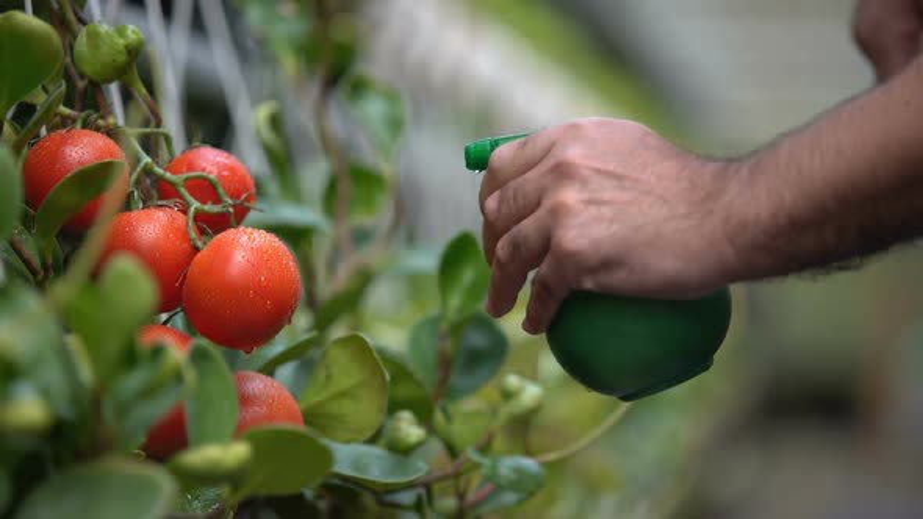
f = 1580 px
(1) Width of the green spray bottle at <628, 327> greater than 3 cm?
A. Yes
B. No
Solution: A
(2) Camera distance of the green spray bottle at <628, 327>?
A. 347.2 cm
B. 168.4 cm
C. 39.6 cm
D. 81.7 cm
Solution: D
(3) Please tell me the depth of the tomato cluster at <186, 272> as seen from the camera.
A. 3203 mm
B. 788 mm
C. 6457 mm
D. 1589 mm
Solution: B
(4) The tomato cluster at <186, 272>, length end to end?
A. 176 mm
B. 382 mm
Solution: A
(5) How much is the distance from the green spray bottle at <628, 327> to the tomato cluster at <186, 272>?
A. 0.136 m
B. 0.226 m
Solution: B
